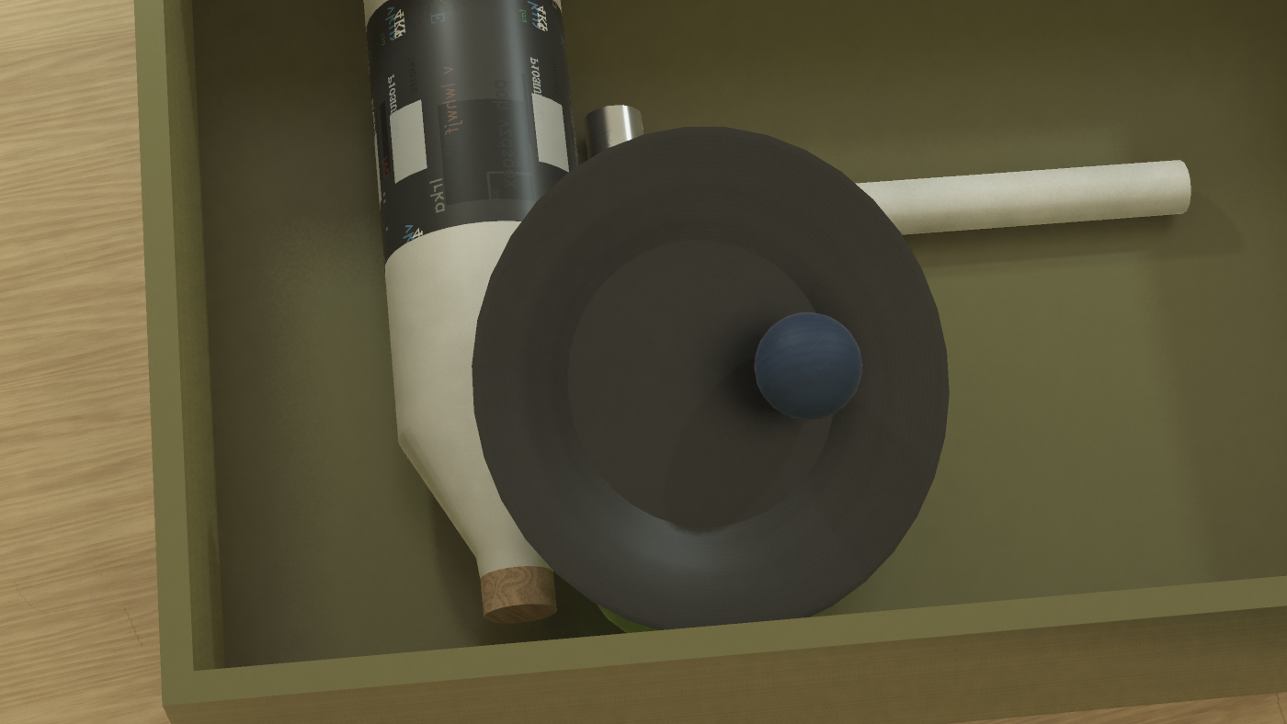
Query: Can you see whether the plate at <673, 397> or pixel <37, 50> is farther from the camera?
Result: Pixel <37, 50>.
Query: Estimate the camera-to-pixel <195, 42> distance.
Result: 107.4 cm.
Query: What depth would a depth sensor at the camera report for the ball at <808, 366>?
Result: 90.2 cm.
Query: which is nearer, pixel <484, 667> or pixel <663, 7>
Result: Pixel <484, 667>.
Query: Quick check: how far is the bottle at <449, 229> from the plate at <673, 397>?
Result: 12.0 cm.
